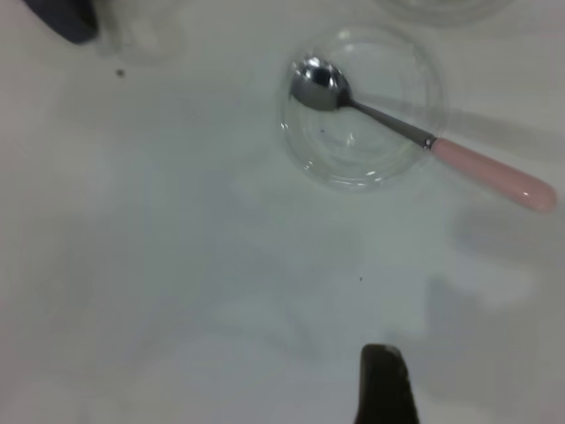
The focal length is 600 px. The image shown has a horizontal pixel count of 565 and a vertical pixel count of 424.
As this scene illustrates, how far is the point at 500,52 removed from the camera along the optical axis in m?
0.325

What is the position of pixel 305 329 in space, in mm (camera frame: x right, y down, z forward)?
(13, 65, 334)

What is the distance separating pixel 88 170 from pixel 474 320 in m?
0.240

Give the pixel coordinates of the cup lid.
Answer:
[385,74]

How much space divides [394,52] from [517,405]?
0.198 metres

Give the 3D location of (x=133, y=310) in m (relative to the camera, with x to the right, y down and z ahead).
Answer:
(-0.089, 0.059, 0.357)

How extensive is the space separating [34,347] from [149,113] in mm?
160

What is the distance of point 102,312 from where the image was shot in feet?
1.185

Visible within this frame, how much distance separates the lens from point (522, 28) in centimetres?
32.3

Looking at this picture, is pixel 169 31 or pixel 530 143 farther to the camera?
pixel 169 31

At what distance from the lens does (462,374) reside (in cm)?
31.4

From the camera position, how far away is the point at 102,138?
0.370 meters

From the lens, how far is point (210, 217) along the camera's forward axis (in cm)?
35.1

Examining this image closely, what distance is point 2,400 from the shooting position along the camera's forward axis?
37.3 centimetres

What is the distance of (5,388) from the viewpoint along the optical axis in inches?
14.66

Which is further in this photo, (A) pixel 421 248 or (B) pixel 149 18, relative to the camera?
(B) pixel 149 18

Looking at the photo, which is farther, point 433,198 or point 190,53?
point 190,53

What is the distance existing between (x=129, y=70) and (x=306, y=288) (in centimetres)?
17.1
